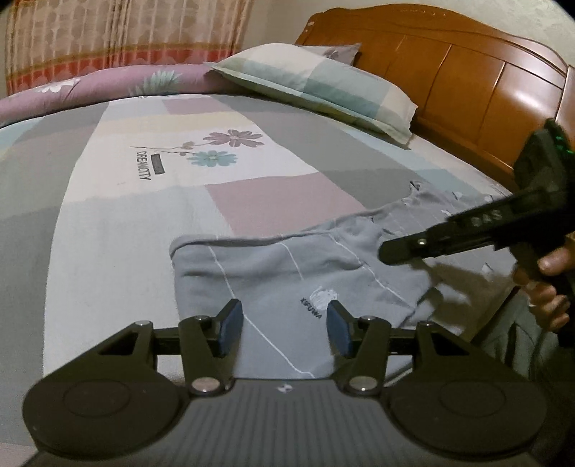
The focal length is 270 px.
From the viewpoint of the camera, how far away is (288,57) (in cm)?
73.6

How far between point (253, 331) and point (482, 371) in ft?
0.401

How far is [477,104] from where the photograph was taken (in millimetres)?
686

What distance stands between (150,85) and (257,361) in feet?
2.976

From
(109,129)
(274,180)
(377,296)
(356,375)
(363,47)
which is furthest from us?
(363,47)

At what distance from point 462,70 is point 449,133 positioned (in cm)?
28.3

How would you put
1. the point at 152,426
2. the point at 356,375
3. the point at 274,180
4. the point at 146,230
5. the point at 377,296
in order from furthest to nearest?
the point at 274,180 → the point at 146,230 → the point at 377,296 → the point at 356,375 → the point at 152,426

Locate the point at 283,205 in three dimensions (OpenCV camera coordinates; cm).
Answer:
(-0.1, -4.1, 29.1)

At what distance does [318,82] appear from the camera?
2.291ft

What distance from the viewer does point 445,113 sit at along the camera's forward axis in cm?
80.3

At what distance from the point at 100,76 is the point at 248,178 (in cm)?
79.4

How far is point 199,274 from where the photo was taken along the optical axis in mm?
159

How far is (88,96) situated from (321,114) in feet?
2.480

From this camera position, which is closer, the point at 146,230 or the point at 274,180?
the point at 146,230

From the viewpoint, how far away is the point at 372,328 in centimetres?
9.1

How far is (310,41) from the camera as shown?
4.558ft

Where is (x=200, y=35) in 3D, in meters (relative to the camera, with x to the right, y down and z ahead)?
(-0.744, -1.838, 1.756)

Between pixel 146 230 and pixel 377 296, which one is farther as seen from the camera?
pixel 146 230

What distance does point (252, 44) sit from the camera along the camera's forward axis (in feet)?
6.772

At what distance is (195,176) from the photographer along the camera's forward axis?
310mm

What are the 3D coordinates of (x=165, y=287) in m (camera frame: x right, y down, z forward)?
(-0.081, 0.031, 0.169)

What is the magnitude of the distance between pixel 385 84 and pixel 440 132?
32.3cm

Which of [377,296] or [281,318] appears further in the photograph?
[377,296]
